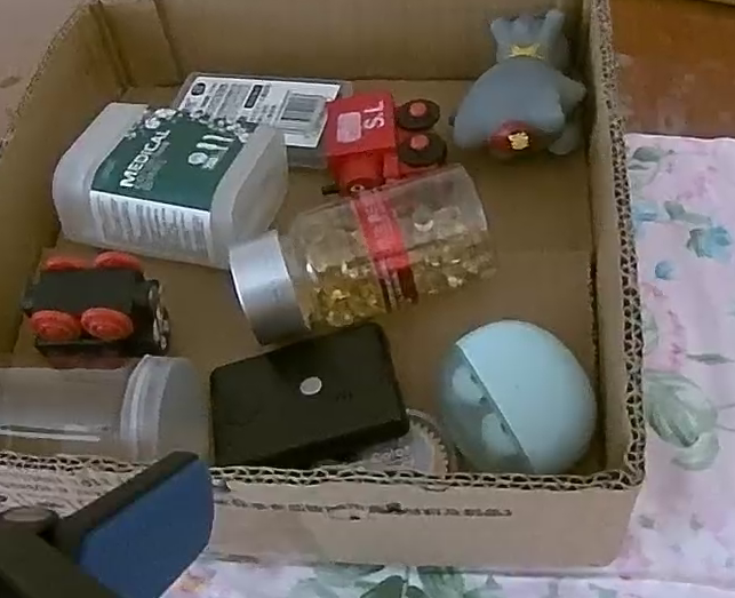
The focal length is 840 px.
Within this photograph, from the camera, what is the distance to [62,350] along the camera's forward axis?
1.018 feet

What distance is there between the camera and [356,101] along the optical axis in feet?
1.211

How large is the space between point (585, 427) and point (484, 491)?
0.070m

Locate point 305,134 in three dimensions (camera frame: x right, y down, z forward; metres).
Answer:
(-0.029, -0.075, 0.384)

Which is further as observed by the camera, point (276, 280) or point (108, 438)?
point (276, 280)

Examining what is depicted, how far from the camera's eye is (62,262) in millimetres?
304

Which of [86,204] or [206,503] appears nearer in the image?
[206,503]

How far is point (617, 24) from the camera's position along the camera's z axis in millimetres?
447

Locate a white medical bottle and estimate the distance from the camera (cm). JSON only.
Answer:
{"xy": [166, 181], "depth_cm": 32.4}

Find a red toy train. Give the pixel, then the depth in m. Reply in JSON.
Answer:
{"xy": [376, 137], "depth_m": 0.352}

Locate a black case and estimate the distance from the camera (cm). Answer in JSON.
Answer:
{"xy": [305, 404], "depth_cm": 29.3}

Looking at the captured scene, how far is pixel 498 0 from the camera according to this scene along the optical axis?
1.232 ft

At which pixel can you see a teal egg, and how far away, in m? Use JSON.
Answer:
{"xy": [512, 409], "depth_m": 0.278}

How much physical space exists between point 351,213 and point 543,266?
83mm

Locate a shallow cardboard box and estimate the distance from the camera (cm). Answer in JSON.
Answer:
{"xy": [394, 515], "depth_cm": 24.0}

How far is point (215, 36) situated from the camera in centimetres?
40.7

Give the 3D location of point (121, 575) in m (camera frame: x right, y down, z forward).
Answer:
(-0.033, 0.036, 0.105)

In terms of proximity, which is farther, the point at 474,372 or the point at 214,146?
the point at 214,146

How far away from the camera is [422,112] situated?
356mm

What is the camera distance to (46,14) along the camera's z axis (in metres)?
0.528

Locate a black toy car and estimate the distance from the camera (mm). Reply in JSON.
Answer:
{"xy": [97, 308], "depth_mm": 290}

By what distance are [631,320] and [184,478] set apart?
164 millimetres

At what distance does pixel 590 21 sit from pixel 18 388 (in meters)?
0.279
